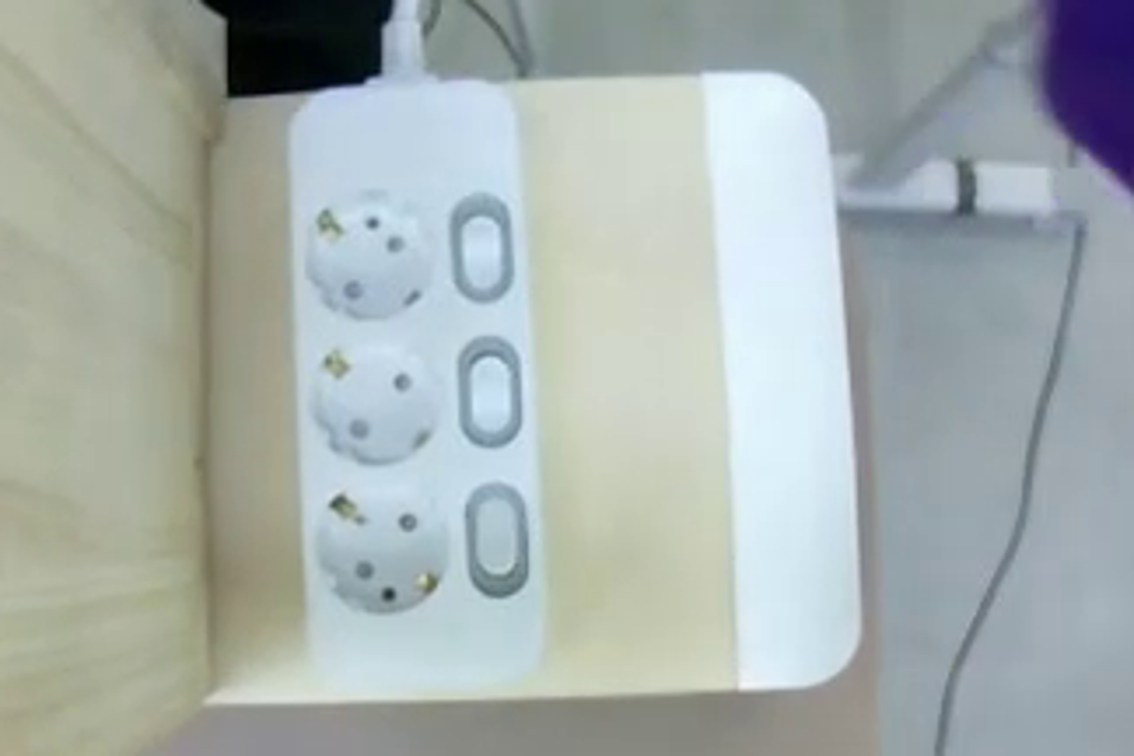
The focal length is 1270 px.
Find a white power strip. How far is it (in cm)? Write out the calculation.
Position in the image: (411, 264)
Edge pixels: (401, 86), (430, 691)
Apparent size = sqrt((430 - 401)^2 + (691 - 86)^2) = 606 px
Real size: about 17.7 cm
Depth = focal length * real size / apparent size = 1270 * 17.7 / 606 = 37.1 cm
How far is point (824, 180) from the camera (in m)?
0.39
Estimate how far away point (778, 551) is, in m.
0.39
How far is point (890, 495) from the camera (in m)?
1.33
